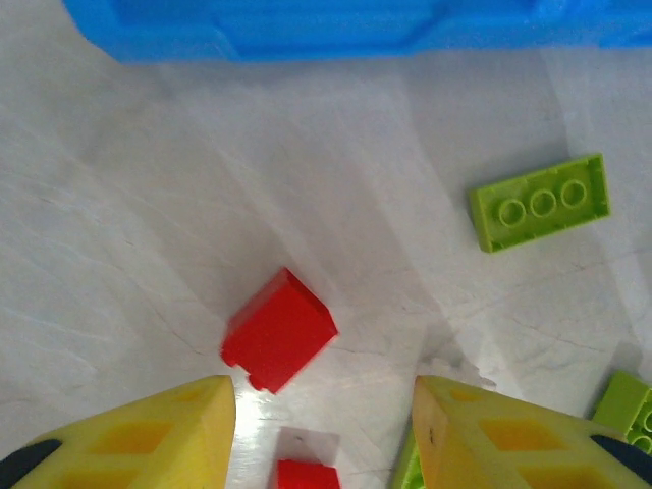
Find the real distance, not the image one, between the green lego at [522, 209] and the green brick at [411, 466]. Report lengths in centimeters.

About 13.9 cm.

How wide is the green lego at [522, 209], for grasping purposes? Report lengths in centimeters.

3.1 cm

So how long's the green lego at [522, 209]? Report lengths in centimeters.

Around 6.6 cm, longest side.

